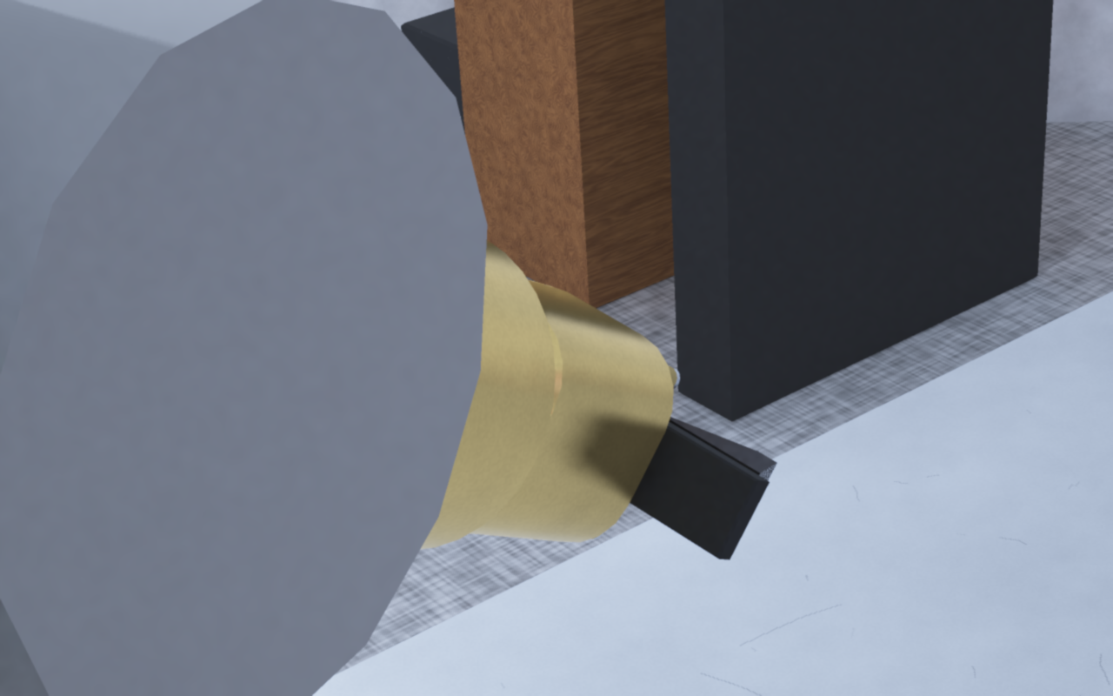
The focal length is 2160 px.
Relative to the camera, is point (81, 124) nearer than point (1053, 370)? Answer yes or no.
Answer:
yes
Relative to the camera, is point (325, 580) nearer than point (649, 646)? Answer yes or no.
Answer:
yes
Relative to the camera, is point (513, 79) nearer than point (413, 482)? Answer yes or no.
Answer:
no
Point (275, 267) — depth?
Answer:
roughly 28 cm
Compute the norm of the vector from point (413, 482) to point (649, 646).
Answer:
roughly 34 cm
